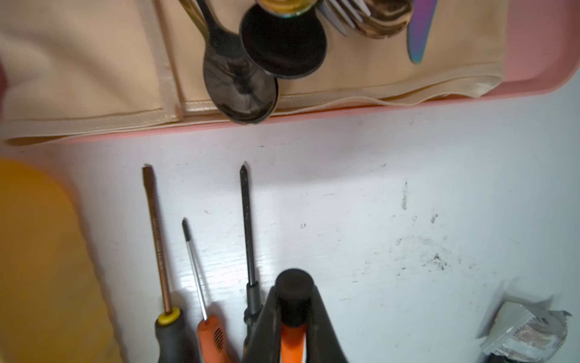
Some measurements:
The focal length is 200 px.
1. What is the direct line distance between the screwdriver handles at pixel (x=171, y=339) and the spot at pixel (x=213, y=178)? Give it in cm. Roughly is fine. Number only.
11
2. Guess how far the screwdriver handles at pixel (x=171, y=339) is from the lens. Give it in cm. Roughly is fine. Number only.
14
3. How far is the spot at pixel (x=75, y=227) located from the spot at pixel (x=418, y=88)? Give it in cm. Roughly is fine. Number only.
23
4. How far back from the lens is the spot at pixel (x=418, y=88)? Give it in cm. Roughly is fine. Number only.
14
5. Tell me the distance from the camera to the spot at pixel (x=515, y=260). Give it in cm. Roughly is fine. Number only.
19
